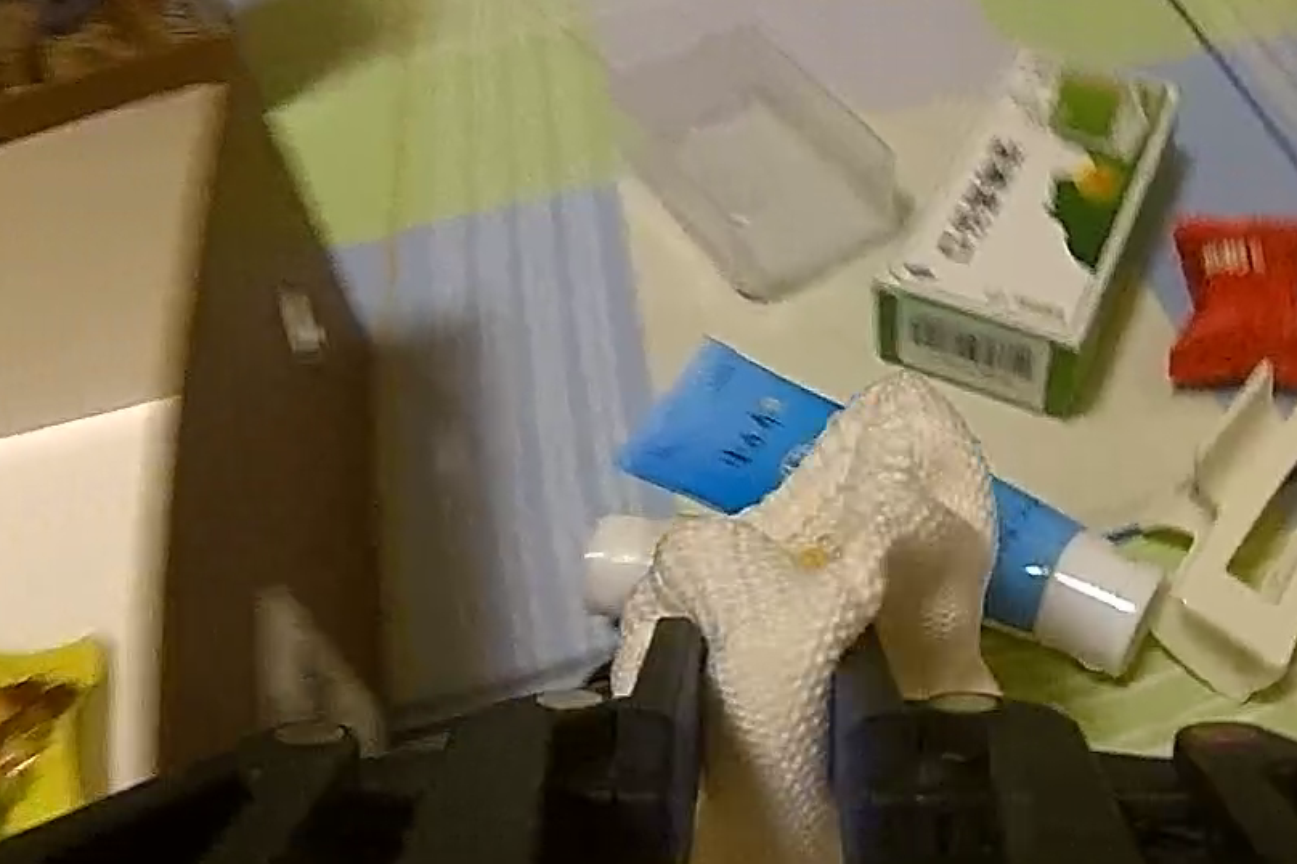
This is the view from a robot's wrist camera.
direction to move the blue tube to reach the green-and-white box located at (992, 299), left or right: right
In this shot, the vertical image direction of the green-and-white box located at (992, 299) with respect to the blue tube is up.
